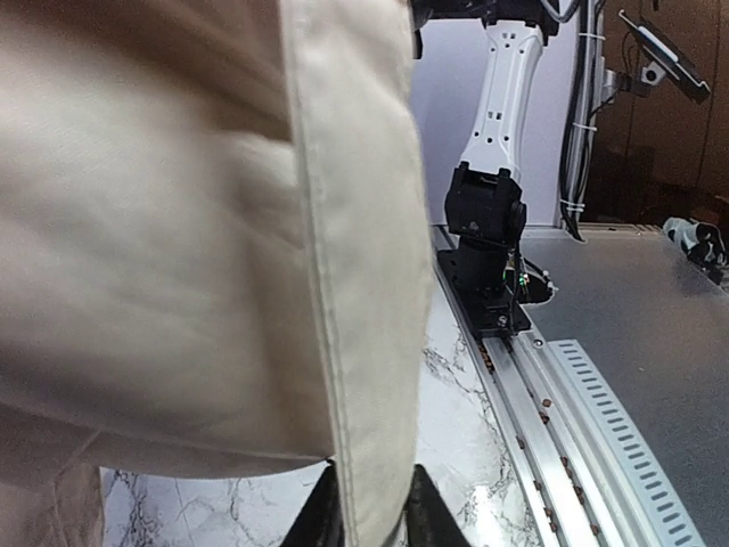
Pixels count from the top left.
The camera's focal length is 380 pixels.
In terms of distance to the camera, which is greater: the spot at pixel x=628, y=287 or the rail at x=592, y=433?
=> Farther: the spot at pixel x=628, y=287
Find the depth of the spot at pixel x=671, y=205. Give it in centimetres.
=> Looks like 233.1 cm.
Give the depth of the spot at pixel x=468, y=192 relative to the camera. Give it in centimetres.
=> Approximately 39.6 cm.
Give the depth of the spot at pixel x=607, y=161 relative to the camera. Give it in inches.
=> It's roughly 84.4 in from the lens.
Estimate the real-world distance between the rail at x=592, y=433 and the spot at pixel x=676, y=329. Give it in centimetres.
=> The distance is about 24.0 cm.
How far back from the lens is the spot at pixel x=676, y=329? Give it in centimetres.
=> The camera is 38.2 cm from the spot at pixel x=676, y=329.
